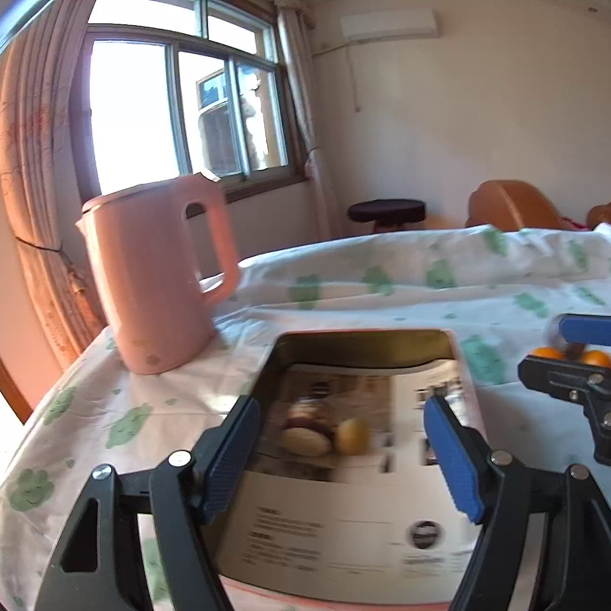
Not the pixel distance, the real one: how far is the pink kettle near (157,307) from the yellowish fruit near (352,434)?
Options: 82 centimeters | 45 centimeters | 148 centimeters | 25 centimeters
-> 25 centimeters
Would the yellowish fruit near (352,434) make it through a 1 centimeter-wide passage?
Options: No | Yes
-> No
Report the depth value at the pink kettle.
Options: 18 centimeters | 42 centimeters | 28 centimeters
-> 28 centimeters
